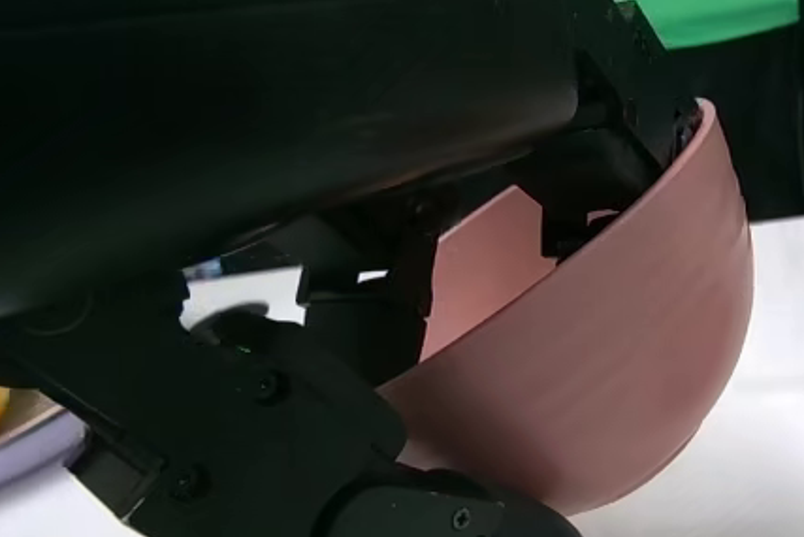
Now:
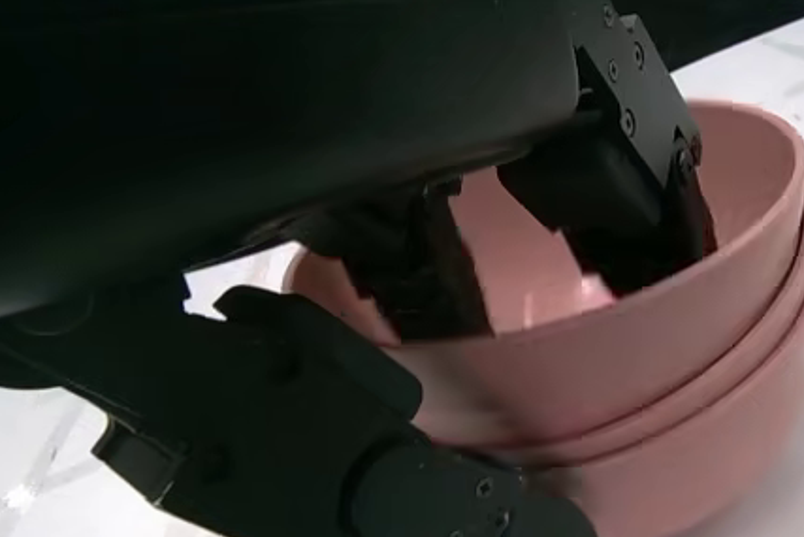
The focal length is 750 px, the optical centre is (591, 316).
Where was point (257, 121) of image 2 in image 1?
on the gripper
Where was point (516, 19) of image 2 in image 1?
on the gripper
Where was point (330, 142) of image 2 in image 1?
on the gripper
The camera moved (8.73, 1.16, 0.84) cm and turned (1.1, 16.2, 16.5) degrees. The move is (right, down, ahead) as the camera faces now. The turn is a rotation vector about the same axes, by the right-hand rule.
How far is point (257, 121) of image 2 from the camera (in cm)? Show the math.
Match in image 1: it moves with the camera, so can't triangulate
Depth ≈ 6.4 cm
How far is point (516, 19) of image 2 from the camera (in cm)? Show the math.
Match in image 1: it moves with the camera, so can't triangulate
Depth ≈ 8.8 cm
